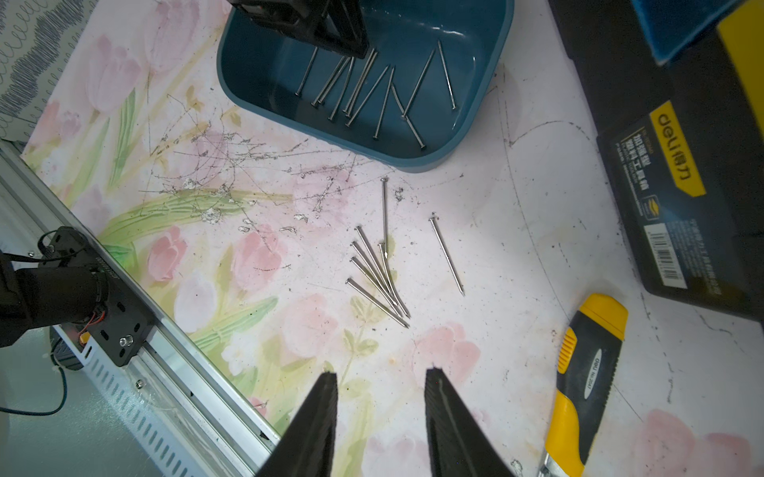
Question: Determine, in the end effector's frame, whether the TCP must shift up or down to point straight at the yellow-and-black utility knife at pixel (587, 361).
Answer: down

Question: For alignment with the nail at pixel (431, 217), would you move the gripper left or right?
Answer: right

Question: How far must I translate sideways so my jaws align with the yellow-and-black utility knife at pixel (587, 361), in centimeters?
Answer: 16.1 cm to the right

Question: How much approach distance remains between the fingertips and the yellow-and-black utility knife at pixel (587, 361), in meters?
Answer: 0.082 m

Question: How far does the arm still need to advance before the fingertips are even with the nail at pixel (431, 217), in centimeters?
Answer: 17.9 cm

